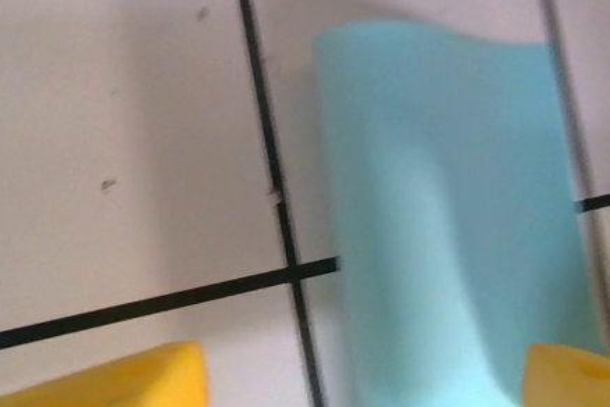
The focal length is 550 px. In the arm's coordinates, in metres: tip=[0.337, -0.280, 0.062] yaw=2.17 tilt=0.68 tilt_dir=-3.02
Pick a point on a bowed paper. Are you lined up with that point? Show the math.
Bowed paper: at (455, 250)
Where the gripper would land if it went straight down: (289, 326)
Error right in the picture ≈ 0.048 m
Error up in the picture ≈ 0.019 m
Picture right, in the arm's axes = (cos(yaw), sin(yaw)) = (cos(2.17), sin(2.17)) = (-0.564, 0.826)
Picture up, in the arm's axes = (-sin(yaw), cos(yaw)) = (-0.826, -0.564)
Move = error right * picture right + error up * picture up = 0.048 * (-0.564, 0.826) + 0.019 * (-0.826, -0.564) = (-0.043, 0.029) m
Goal = tip + move = (0.337, -0.280) + (-0.043, 0.029) = (0.294, -0.251) m
Distance to move = sqrt((-0.043)^2 + 0.029^2) = 0.052 m
Lined up (within 0.02 m)? 0.052 >= 0.02, so no
